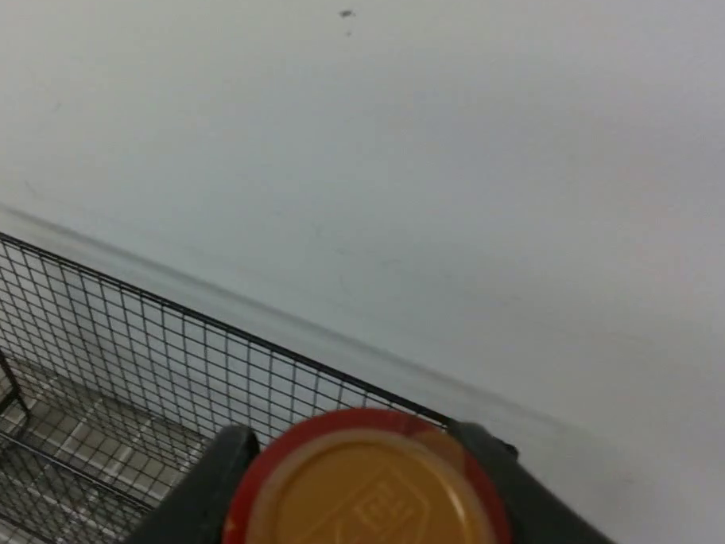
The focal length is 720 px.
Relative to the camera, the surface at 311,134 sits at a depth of 33.3 cm.
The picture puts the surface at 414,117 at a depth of 30.5 cm.
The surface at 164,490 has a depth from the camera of 56.4 cm.
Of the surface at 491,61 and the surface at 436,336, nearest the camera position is the surface at 491,61.
